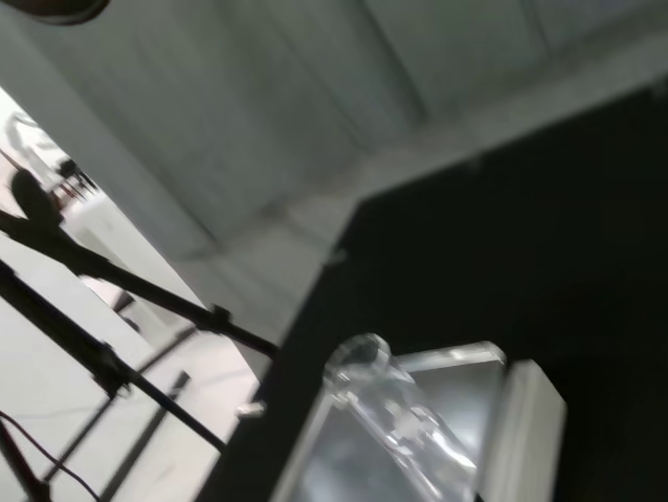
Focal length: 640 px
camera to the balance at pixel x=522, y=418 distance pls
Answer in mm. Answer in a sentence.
The balance at pixel x=522, y=418 appears at a camera distance of 461 millimeters.
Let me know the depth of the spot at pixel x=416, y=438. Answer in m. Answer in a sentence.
The depth of the spot at pixel x=416, y=438 is 0.482 meters.
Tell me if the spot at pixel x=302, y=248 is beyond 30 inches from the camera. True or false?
True.
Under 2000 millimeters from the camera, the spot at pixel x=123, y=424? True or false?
False.
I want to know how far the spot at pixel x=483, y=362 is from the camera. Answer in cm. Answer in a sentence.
The depth of the spot at pixel x=483, y=362 is 49.9 centimeters.
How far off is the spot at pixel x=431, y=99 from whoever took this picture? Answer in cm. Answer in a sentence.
The depth of the spot at pixel x=431, y=99 is 100.4 centimeters.
